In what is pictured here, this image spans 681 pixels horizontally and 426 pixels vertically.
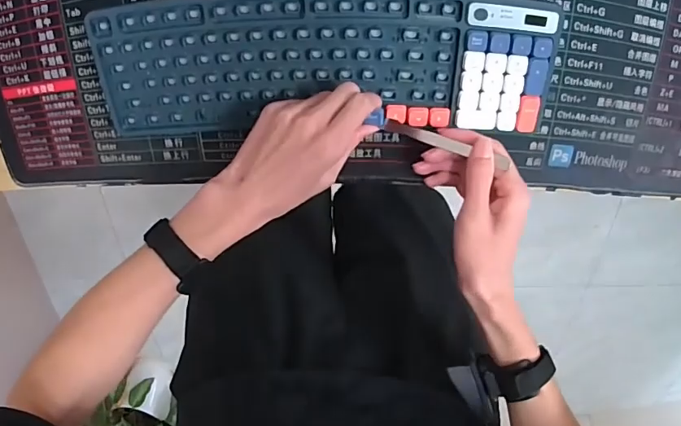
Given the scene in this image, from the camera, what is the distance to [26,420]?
0.935 ft

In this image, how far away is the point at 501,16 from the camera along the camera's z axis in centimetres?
36.0

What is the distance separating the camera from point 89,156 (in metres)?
0.474

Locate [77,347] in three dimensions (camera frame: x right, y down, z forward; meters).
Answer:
(-0.197, 0.098, 0.327)

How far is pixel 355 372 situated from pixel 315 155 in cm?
21.9

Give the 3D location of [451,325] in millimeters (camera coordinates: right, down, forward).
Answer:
(124, 123, 533)

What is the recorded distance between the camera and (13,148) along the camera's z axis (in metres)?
0.465

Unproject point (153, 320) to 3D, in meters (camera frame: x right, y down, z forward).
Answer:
(-0.146, 0.082, 0.363)

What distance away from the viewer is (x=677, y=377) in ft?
5.953

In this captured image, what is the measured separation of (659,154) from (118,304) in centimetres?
54.0

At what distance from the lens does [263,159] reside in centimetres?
38.4

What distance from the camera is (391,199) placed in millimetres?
706

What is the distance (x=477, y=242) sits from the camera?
37.6 centimetres

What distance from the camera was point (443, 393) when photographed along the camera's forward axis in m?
0.475

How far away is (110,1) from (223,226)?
0.224 metres
